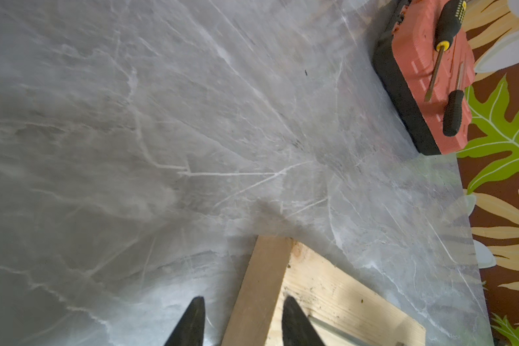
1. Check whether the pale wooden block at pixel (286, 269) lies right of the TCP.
yes
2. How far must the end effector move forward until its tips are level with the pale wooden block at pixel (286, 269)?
~0.038 m
